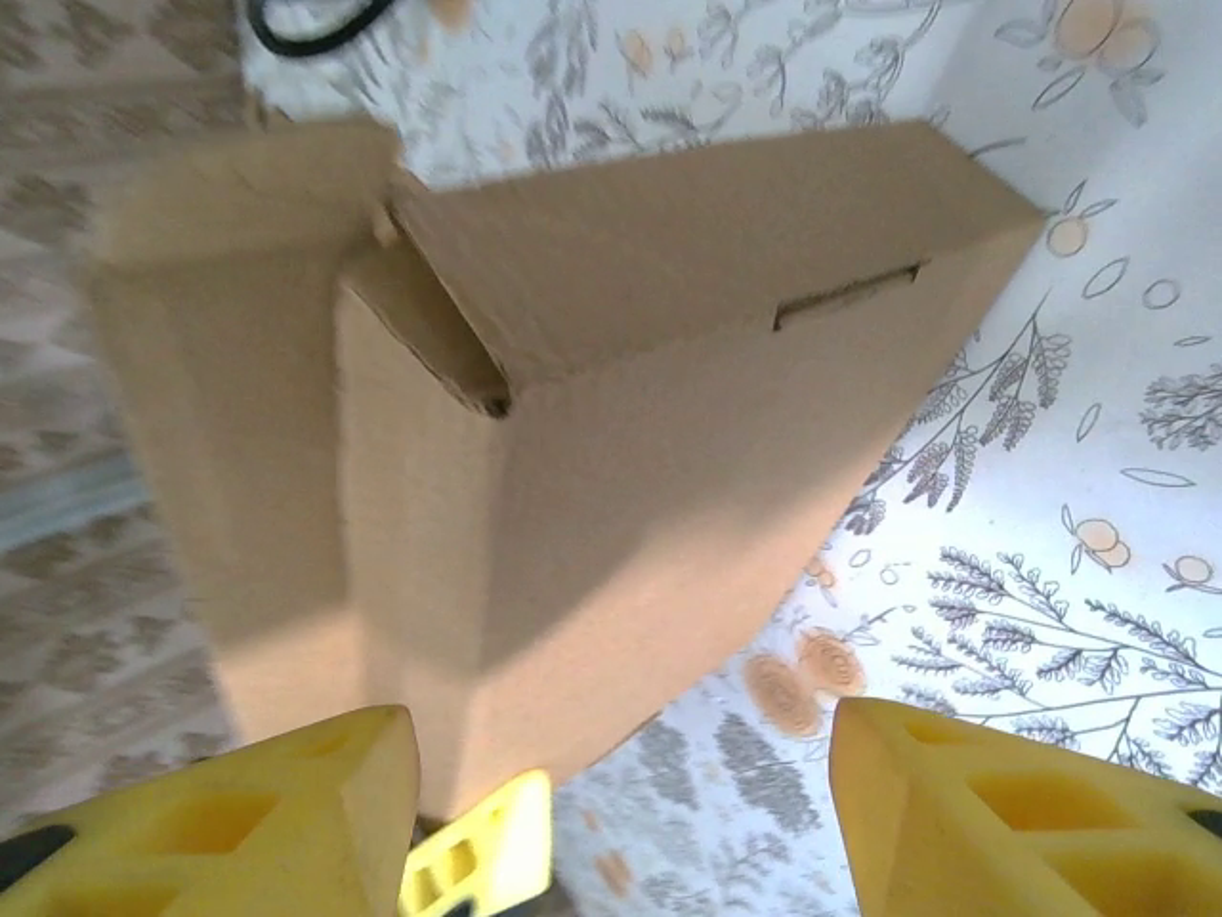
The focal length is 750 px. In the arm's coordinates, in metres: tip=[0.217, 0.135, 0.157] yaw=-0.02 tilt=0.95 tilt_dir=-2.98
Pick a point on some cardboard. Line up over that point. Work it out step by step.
Cardboard: at (621, 381)
Going straight down, the gripper lands at: (1145, 396)
Offset right in the image ≈ -0.029 m
Offset up in the image ≈ 0.032 m
Image right, in the arm's axes = (cos(yaw), sin(yaw)) = (cos(-0.02), sin(-0.02)) = (1.000, -0.020)
Image up, in the arm's axes = (-sin(yaw), cos(yaw)) = (0.020, 1.000)
Move = offset right · image right + offset up · image up = -0.029 · (1.000, -0.020) + 0.032 · (0.020, 1.000) = (-0.028, 0.033) m
Goal = tip + move = (0.217, 0.135) + (-0.028, 0.033) = (0.189, 0.168) m
Distance to move = √((-0.028)² + 0.033²) = 0.043 m
Lined up before moving (within 0.02 m)? 0.043 ≥ 0.02, so no
